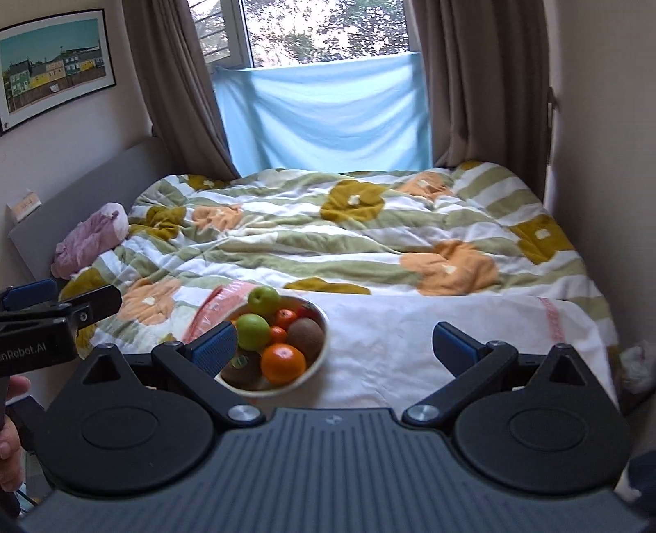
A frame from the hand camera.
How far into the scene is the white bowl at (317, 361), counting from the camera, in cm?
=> 39.8 cm
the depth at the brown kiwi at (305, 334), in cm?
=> 42.7 cm
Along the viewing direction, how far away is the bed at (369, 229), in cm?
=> 100.8 cm
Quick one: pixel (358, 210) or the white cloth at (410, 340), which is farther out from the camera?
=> pixel (358, 210)
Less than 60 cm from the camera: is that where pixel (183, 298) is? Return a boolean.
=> false
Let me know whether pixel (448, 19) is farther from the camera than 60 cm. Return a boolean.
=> true
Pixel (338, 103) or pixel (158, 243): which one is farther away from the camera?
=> pixel (338, 103)
